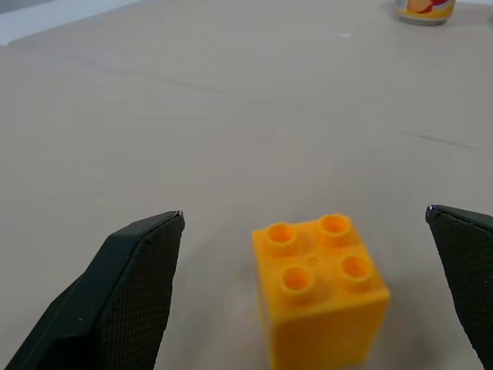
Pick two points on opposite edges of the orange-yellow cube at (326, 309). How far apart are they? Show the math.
True size ≈ 4.6 cm
Endpoints: (310, 221), (338, 369)
Apparent size = sqrt((338 - 310)^2 + (369 - 221)^2) = 151 px
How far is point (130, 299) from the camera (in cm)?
6.5
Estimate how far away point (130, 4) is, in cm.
46.4
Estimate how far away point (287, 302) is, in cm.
8.9
